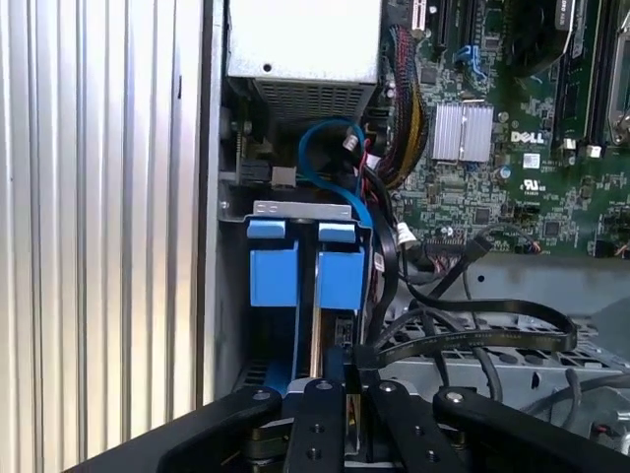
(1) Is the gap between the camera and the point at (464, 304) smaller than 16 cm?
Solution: Nope
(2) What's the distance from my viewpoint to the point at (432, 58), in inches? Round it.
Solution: 12
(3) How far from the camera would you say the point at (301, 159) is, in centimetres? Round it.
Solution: 24
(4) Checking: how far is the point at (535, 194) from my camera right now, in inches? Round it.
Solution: 12
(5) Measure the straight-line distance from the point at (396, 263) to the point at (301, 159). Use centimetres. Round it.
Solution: 8
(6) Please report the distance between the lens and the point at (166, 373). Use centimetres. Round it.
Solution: 34
